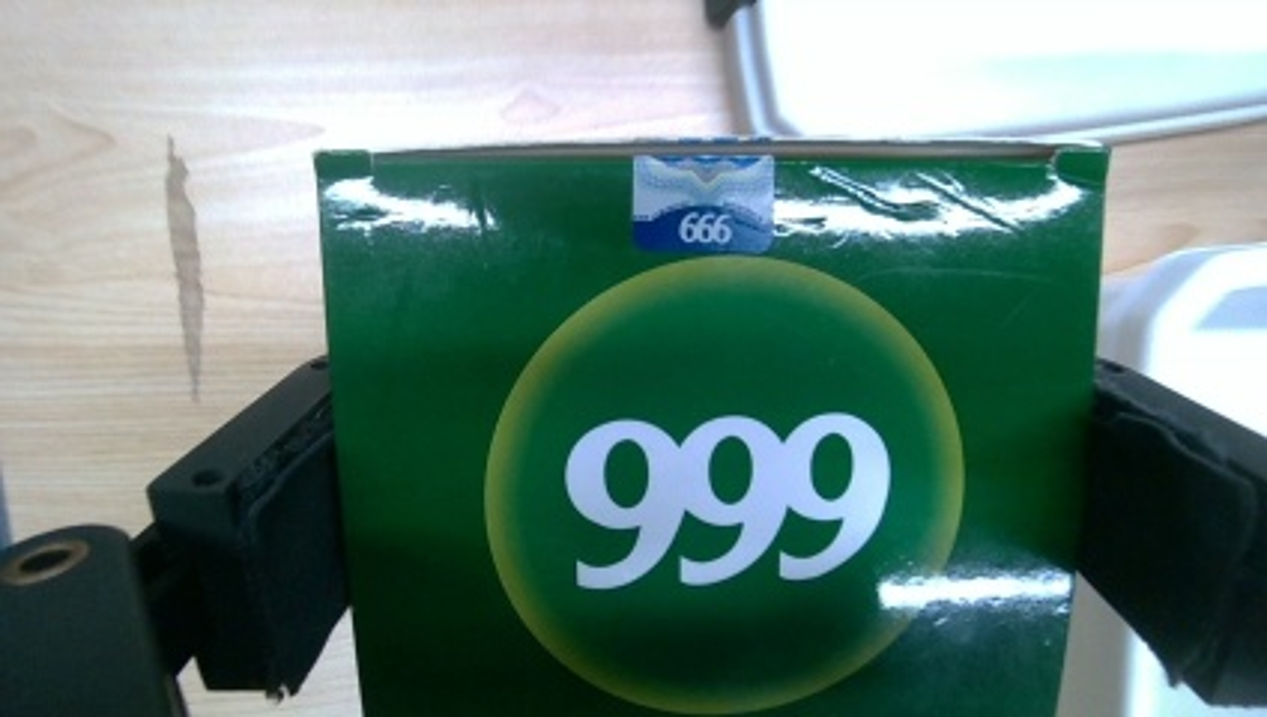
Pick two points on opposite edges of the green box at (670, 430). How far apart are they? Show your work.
Real span: about 8.4 cm
Edges: (339, 430), (1080, 430)
Apparent span = 1080 - 339 = 741 px
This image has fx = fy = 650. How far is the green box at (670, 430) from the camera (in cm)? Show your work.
Depth = focal length * real span / apparent span = 650 * 8.4 / 741 = 7.4 cm
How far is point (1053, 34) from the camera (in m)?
0.227
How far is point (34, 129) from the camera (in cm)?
22.5
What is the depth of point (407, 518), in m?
0.072
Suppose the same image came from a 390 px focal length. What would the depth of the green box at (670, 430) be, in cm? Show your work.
Depth = focal length * real span / apparent span = 390 * 8.4 / 741 = 4.4 cm
